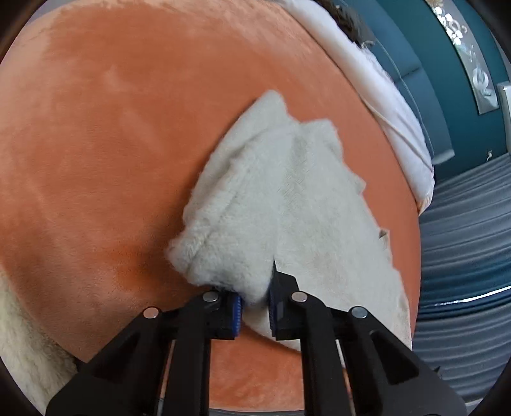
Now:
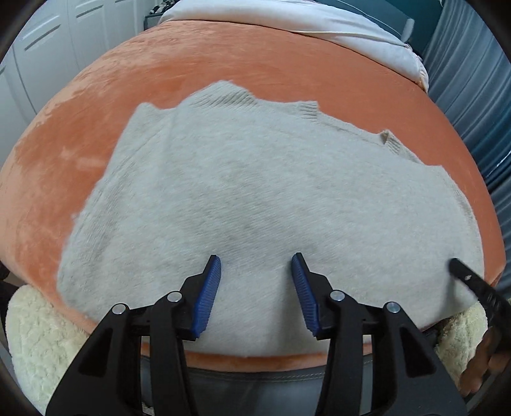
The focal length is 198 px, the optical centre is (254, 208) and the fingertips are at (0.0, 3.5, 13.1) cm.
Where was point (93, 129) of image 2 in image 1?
[165, 75]
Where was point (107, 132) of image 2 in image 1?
[179, 99]
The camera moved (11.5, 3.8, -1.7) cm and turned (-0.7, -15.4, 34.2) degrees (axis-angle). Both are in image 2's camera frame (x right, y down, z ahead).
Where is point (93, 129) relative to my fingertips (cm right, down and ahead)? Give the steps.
In image 1: (165, 75)
Lens distortion: too large to triangulate
Depth by eye ≈ 18.2 cm
Right of the camera ≈ -21.4 cm
Down from the camera ≈ -10.5 cm
Offset = (right, down, depth) - fingertips = (-21.4, -10.5, 18.2) - (0.0, 3.5, 13.1) = (-21.4, -14.0, 5.1) cm
Between the fingers? no
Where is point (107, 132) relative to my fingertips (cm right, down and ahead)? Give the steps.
In image 1: (179, 99)
Lens distortion: too large to triangulate
Depth by eye ≈ 18.2 cm
Right of the camera ≈ -18.3 cm
Down from the camera ≈ -9.4 cm
Offset = (right, down, depth) - fingertips = (-18.3, -9.4, 18.2) - (0.0, 3.5, 13.1) = (-18.3, -12.9, 5.1) cm
Between the fingers? no
